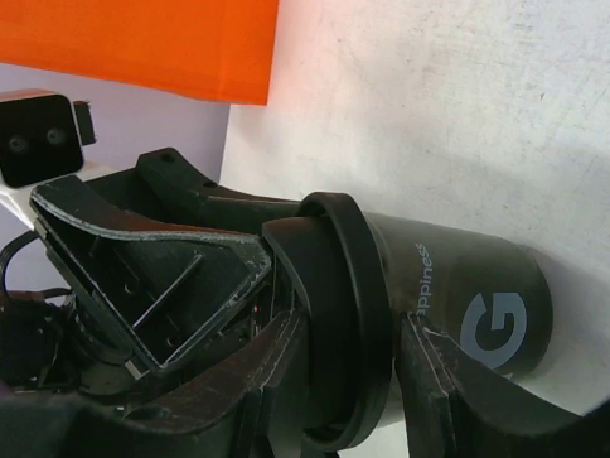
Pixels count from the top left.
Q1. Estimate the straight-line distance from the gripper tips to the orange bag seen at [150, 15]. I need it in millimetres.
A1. 421 mm.

